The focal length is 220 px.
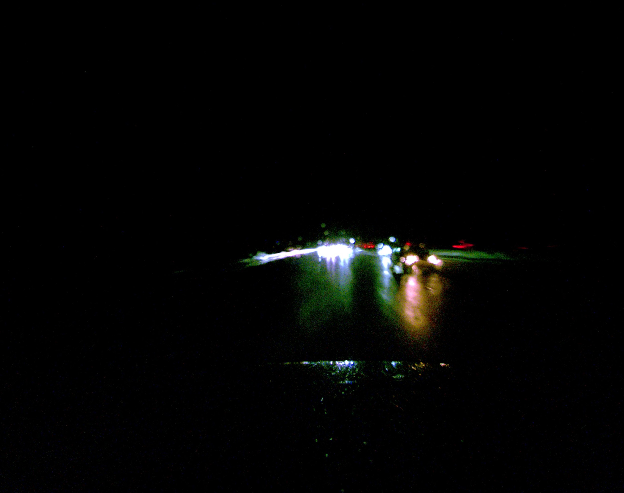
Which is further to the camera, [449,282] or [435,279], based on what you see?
[435,279]

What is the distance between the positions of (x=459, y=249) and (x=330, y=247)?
147ft

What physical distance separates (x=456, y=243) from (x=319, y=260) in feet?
167

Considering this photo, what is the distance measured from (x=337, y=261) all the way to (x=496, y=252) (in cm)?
1294

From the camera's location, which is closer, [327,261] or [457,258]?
[457,258]

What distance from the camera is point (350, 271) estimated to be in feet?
46.4

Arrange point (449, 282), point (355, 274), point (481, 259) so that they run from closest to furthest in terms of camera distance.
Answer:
point (449, 282) → point (355, 274) → point (481, 259)

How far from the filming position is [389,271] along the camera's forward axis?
13.6 m

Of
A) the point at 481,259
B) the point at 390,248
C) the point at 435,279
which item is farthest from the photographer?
the point at 481,259

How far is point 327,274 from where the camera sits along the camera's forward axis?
13.4m

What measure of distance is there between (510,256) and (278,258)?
20149mm

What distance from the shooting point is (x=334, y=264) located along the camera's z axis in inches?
795

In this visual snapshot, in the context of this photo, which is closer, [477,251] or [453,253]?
[477,251]

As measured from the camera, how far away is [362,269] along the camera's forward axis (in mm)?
15059

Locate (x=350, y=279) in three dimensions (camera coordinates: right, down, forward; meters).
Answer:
(1.83, 1.50, 10.72)

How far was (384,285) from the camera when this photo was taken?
9.12m

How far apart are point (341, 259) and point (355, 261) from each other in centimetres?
384

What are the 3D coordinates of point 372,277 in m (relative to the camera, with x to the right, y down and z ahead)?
(3.06, 1.48, 11.42)

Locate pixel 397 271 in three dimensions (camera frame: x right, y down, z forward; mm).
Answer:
(5199, 1378, 13519)

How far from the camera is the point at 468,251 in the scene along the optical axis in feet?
61.9

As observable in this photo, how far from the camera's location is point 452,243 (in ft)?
203

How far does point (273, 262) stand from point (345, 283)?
47.1 ft

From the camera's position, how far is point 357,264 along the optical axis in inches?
763
